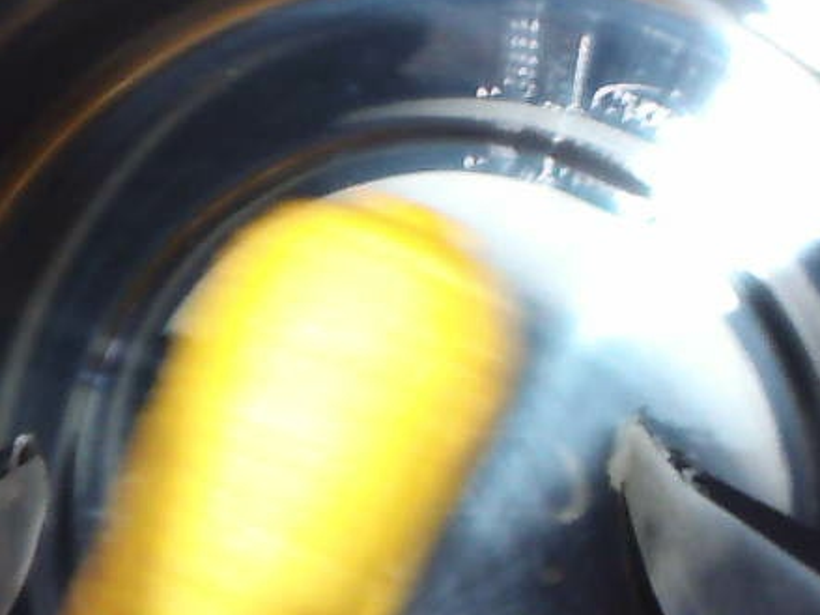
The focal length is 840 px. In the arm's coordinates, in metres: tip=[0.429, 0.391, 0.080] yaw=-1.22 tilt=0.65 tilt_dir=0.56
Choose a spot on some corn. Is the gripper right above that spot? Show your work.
Corn: pixel (290, 511)
Going straight down, the gripper lands at: (341, 462)
Error right in the image ≈ -0.004 m
Error up in the image ≈ -0.008 m
Image right, in the arm's axes = (cos(yaw), sin(yaw)) = (cos(-1.22), sin(-1.22)) = (0.344, -0.939)
Image up, in the arm's axes = (-sin(yaw), cos(yaw)) = (0.939, 0.344)
Move = error right · image right + error up · image up = -0.004 · (0.344, -0.939) + (-0.008) · (0.939, 0.344) = (-0.009, 0.001) m
New position = tip + move = (0.429, 0.391) + (-0.009, 0.001) = (0.420, 0.392) m
Length of the move = √((-0.009)² + 0.001²) = 0.009 m
Lined up (within 0.02 m)? 0.009 < 0.02, so yes
